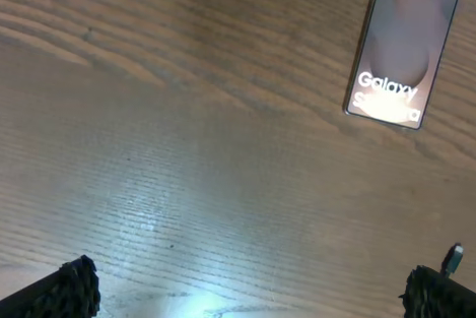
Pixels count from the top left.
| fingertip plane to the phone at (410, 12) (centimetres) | 24.8 |
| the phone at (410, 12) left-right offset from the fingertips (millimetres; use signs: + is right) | 140 |
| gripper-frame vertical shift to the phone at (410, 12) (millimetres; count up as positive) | 69 |
